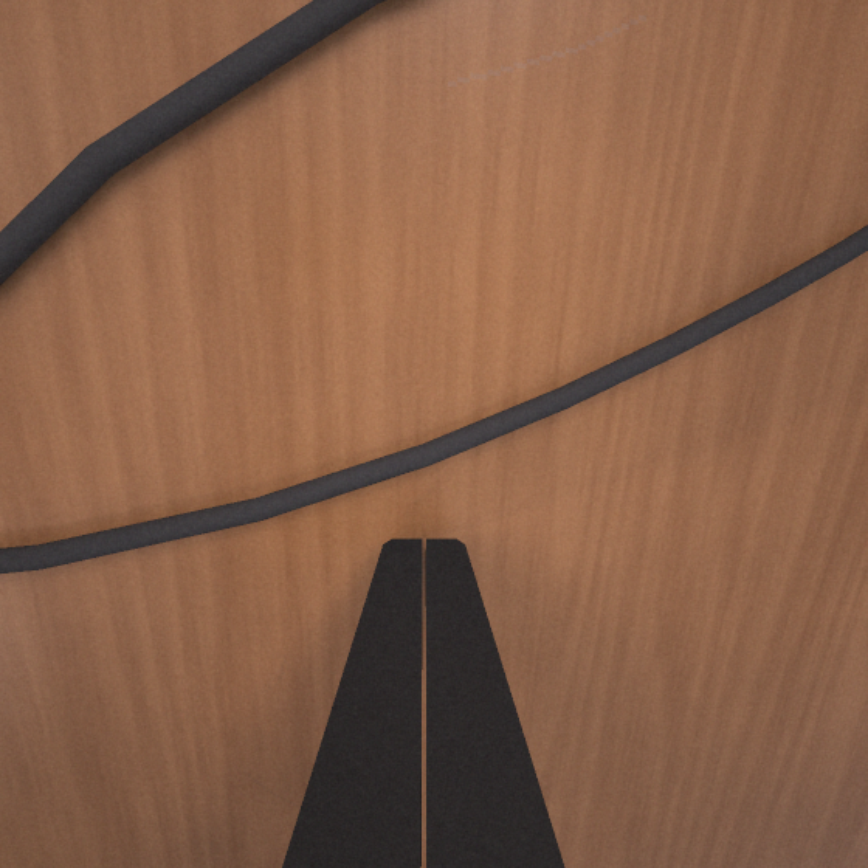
### How much farther forward along the gripper's axis is pixel (690, 422) than the fingertips, in metres? Reply in plain English.
Close to 0.020 meters.

### Along the approach vector, what's the offset from the TCP to pixel (606, 543), in metres? Reply in plain English.
That'd be 0.007 meters.

### how far r the fingers from pixel (55, 130)
Answer in metres. Reply in plain English.
I'd put it at 0.080 meters.

